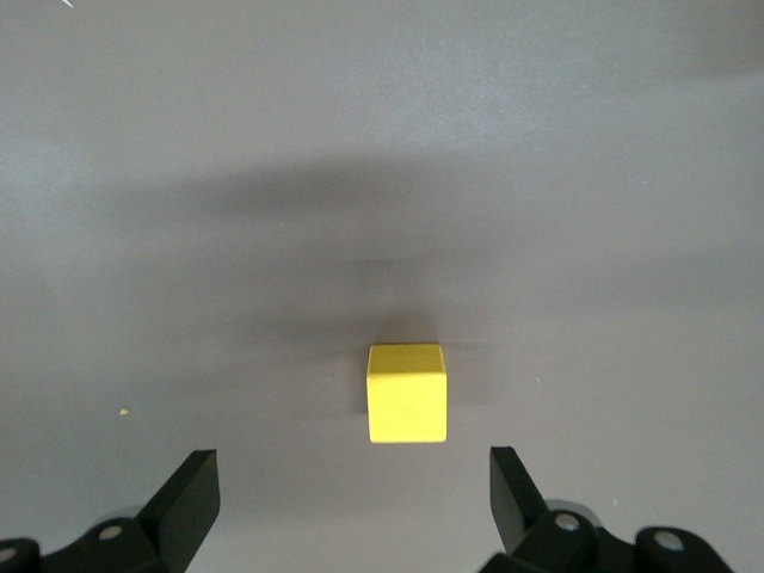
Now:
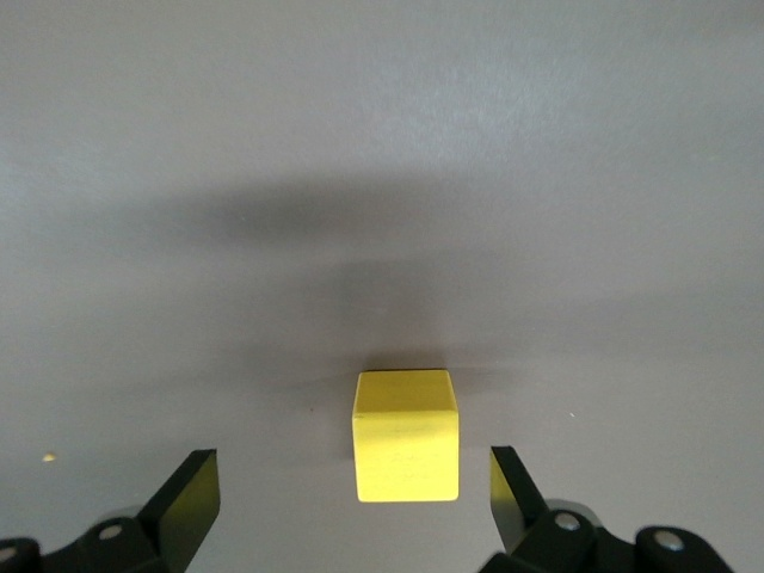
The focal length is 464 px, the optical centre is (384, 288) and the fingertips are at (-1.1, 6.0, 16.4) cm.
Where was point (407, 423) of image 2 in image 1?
[408, 383]
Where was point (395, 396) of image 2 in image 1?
[399, 363]
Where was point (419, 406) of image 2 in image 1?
[417, 370]
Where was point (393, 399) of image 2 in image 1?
[397, 365]
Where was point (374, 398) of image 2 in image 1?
[382, 364]
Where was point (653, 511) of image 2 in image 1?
[611, 467]
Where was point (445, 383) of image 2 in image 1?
[438, 354]
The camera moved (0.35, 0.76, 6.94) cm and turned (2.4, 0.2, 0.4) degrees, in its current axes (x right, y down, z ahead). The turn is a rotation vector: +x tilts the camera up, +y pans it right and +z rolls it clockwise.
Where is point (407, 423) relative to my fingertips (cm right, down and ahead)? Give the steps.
Match in image 1: (408, 383)
Lens distortion: small
Without the rotation = (408, 383) rotated by (-2.4, -0.2, -0.4) degrees = (407, 403)
Shift in y = 403 − 423 = -20 px
Pixels from centre = 403 − 288 = 115 px
Depth = (focal length × move down − pixels from centre × move ahead) ÷ shift = (464 × 0.76 − 115 × 6.94) ÷ (-20) = (352.64 − 798.1) ÷ (-20) = -445.46 ÷ (-20) = 22.3 cm
Right of the camera = (x − centre x) × depth ÷ focal length = (407 − 384) × 22.3 ÷ 464 = 1.1 cm
Down from the camera = (y − centre y) × depth ÷ focal length = (423 − 288) × 22.3 ÷ 464 = 6.5 cm
From the fingertips = (right, down, depth) − fingertips = (1.1, 6.5, 22.3) − (-1.1, 6.0, 16.4) = (2.2, 0.5, 5.9) cm
Between the fingers? no
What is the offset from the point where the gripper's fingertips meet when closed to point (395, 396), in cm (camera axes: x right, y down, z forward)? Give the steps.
Match in image 1: (399, 363)
Lens distortion: small
Without the rotation = (399, 363) rotated by (-2.4, -0.2, -0.4) degrees = (398, 383)
Shift in y = 383 − 396 = -13 px
Pixels from centre = 383 − 288 = 95 px
Depth = (focal length × move down − pixels from centre × move ahead) ÷ shift = (464 × 0.76 − 95 × 6.94) ÷ (-13) = (352.64 − 659.3) ÷ (-13) = -306.66 ÷ (-13) = 23.6 cm
Right of the camera = (x − centre x) × depth ÷ focal length = (395 − 384) × 23.6 ÷ 464 = 0.6 cm
Down from the camera = (y − centre y) × depth ÷ focal length = (396 − 288) × 23.6 ÷ 464 = 5.5 cm
From the fingertips = (right, down, depth) − fingertips = (0.6, 5.5, 23.6) − (-1.1, 6.0, 16.4) = (1.7, -0.5, 7.2) cm
Between the fingers? no
